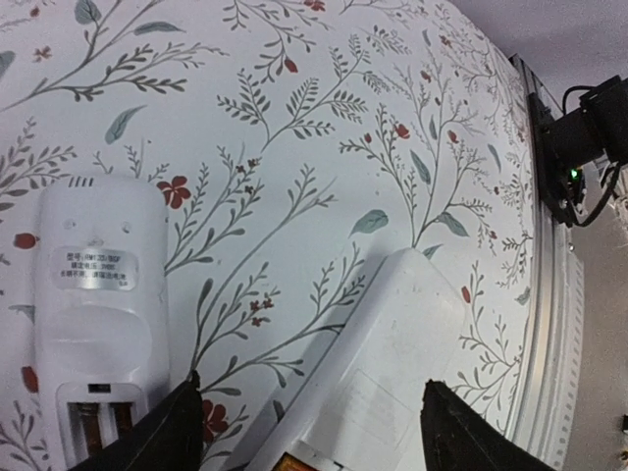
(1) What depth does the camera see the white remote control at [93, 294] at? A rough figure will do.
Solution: The camera is 0.08 m from the white remote control at [93, 294].
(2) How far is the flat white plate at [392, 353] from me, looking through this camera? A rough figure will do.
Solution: Around 0.13 m.
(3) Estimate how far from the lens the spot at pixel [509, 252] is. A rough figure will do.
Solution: I'd estimate 0.22 m.
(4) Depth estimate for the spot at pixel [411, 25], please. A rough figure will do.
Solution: 0.26 m or so.
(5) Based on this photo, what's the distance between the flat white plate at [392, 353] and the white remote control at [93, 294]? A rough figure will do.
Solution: Just about 0.11 m.
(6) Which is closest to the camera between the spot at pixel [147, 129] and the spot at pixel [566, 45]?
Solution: That's the spot at pixel [147, 129].
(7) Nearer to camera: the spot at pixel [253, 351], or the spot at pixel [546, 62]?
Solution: Looks like the spot at pixel [253, 351].
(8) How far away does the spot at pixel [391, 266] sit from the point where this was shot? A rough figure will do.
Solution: About 0.14 m.
